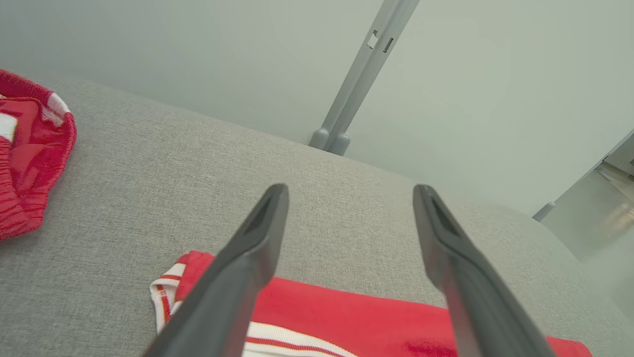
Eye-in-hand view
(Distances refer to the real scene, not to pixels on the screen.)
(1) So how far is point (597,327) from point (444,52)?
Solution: About 57.1 cm
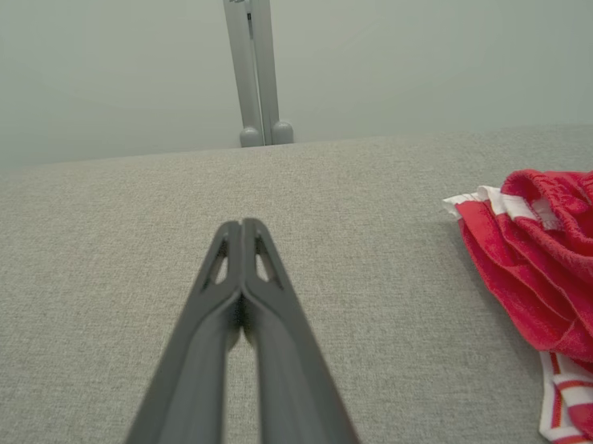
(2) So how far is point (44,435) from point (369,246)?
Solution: About 23.1 cm
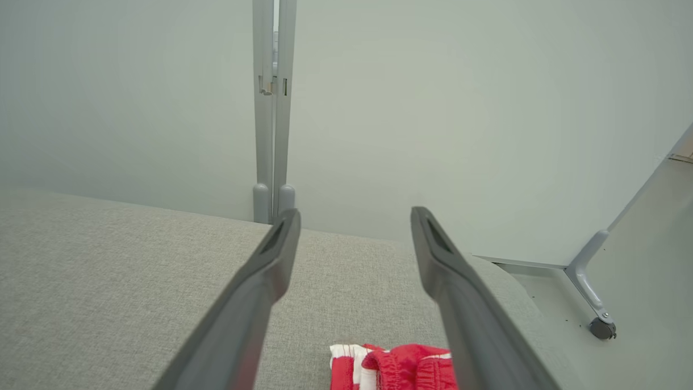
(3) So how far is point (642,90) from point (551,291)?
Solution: About 74.5 cm
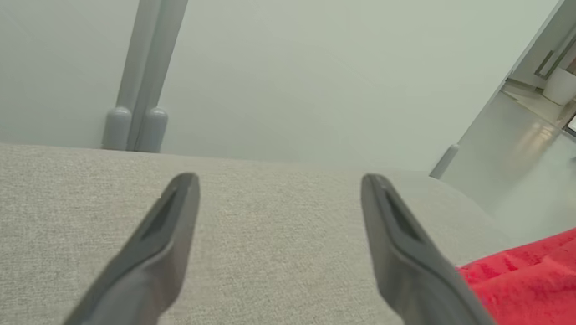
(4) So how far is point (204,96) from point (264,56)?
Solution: About 12.6 cm
